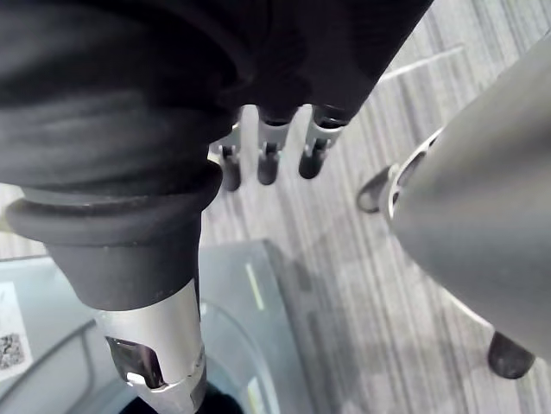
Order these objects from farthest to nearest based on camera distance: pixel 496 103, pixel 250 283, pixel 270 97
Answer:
pixel 250 283, pixel 496 103, pixel 270 97

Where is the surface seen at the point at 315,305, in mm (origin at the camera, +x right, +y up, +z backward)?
(92, -226, -597)

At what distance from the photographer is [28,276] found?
8.17 inches

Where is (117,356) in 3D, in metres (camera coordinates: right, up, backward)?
(-0.043, -0.041, -0.068)

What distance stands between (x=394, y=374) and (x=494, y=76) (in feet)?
2.018

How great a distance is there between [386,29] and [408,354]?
0.637m

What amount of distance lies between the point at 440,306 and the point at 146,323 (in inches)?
23.80

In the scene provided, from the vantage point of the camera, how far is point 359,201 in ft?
1.848

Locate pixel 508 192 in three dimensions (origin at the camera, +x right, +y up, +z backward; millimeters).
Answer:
(95, 6, -109)

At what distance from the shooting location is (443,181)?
0.501ft

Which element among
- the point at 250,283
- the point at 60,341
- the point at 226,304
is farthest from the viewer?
the point at 250,283

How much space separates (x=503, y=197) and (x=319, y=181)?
0.482 metres

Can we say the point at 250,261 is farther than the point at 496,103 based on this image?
Yes

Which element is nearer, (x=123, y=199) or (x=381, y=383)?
(x=123, y=199)

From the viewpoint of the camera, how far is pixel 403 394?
1.772 ft

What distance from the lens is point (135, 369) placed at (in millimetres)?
66

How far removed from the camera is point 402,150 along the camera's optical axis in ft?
1.770

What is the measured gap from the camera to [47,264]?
0.228 m

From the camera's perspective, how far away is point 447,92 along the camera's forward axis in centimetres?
51.8

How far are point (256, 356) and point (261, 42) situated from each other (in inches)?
18.15

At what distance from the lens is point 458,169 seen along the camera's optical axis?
5.60 inches

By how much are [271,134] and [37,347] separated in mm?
221
